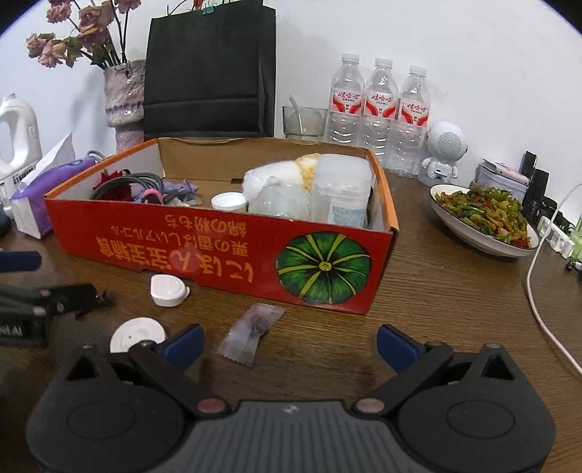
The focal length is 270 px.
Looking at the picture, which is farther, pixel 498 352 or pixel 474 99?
pixel 474 99

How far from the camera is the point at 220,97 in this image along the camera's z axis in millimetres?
402

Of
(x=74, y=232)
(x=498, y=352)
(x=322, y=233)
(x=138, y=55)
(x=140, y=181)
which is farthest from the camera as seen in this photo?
(x=138, y=55)

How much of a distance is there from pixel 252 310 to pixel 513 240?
0.302 meters

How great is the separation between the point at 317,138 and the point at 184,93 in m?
0.271

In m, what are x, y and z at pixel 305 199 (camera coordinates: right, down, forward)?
(0.011, -0.054, 0.231)

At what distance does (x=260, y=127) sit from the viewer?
16.84 inches

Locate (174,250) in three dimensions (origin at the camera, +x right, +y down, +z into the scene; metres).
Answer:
(-0.086, -0.008, 0.183)

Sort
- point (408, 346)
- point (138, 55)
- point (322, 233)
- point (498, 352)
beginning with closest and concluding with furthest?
point (498, 352), point (408, 346), point (322, 233), point (138, 55)

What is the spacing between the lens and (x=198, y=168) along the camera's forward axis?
15.05 inches

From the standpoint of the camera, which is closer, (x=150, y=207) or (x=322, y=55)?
(x=150, y=207)

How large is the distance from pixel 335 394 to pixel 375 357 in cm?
3.9

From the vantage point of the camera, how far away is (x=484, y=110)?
0.389 meters

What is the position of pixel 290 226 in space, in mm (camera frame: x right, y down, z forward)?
(-1, -20, 153)

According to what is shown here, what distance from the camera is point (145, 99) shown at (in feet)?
1.351

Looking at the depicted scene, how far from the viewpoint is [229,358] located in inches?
6.12

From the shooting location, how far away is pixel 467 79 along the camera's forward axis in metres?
0.363

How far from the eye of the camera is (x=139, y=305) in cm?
18.4

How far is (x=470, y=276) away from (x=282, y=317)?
198 millimetres

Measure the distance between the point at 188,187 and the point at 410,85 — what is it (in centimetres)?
42.4

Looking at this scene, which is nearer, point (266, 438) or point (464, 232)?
point (266, 438)

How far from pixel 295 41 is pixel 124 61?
1.200ft

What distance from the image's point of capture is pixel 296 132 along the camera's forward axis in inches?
18.53
